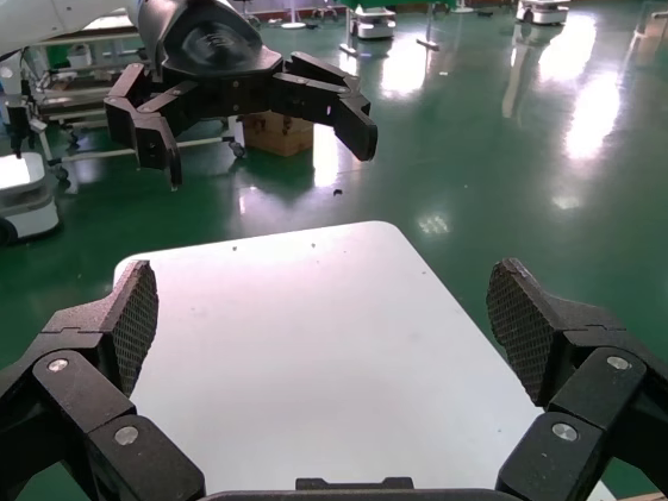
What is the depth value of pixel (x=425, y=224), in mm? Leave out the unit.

2478

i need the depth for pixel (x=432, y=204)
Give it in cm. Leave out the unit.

265.0

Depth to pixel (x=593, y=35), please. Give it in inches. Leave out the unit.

239.5

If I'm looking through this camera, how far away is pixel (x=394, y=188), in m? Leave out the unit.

2.801

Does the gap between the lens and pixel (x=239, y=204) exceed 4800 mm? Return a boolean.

false

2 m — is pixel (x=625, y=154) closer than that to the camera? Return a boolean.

false

